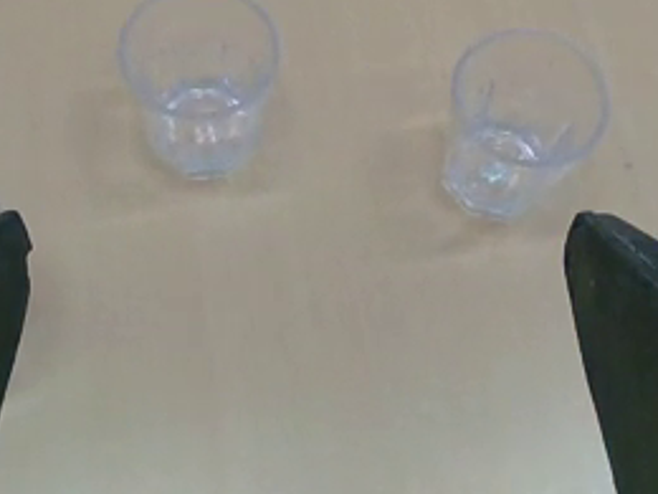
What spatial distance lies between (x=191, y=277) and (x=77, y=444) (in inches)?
3.14

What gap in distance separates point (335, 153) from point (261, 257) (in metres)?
0.061

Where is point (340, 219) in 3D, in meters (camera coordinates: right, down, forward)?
(0.005, -0.013, 0.439)

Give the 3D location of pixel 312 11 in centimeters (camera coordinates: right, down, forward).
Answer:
(-0.8, -11.7, 48.1)

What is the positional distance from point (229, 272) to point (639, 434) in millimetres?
314

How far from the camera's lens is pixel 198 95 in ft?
1.490

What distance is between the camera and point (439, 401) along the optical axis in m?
0.411

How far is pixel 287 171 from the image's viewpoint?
44.6 centimetres

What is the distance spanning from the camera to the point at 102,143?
1.460ft

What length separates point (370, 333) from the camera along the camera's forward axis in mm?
420

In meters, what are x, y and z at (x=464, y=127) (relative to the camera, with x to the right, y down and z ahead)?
(0.058, -0.051, 0.422)

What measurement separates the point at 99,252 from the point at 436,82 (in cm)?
17.5

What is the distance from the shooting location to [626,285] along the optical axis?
0.125 m

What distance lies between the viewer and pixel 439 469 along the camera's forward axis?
40.1 centimetres

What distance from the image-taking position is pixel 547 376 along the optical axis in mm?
419

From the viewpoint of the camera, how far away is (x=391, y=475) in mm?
399
